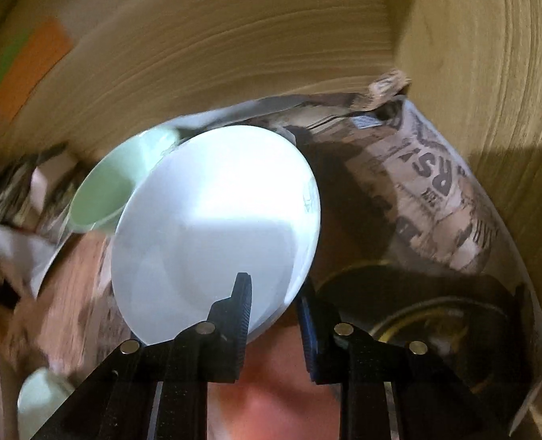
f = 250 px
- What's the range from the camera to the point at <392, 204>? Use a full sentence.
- The point at <392, 204> appears at a camera distance of 171 mm.
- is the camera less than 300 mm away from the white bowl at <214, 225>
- yes
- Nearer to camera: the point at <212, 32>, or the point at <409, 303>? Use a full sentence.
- Comparing how far the point at <212, 32> and the point at <409, 303> are from the camera, the nearer is the point at <409, 303>.
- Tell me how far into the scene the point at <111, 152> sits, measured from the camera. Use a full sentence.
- The point at <111, 152> appears at a camera distance of 272 mm.
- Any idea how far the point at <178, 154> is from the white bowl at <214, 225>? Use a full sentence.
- A string stretched from the point at <178, 154> to the white bowl at <214, 225> would measure 64 mm.
